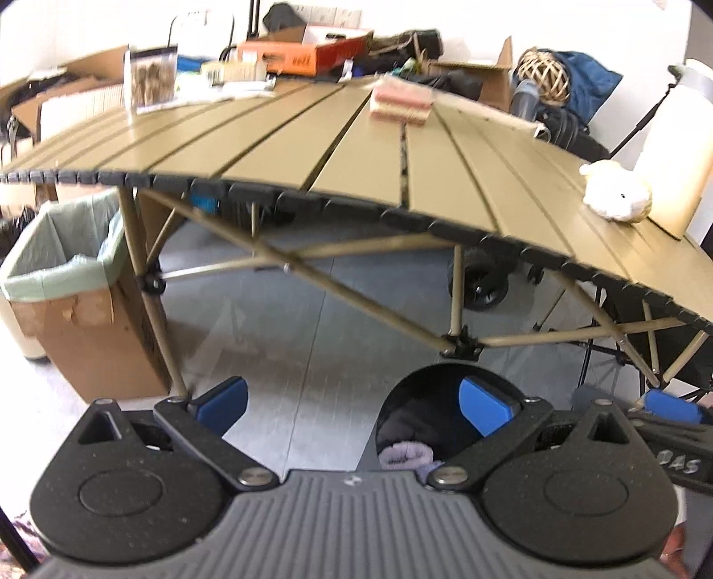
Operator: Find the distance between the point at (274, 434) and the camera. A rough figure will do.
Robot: 57 centimeters.
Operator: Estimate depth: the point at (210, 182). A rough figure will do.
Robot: 18 centimeters.
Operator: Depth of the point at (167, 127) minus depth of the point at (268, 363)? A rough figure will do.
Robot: -41 centimeters.
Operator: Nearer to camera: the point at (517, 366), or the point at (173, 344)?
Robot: The point at (173, 344).
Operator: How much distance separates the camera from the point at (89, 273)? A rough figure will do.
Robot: 33 centimeters.
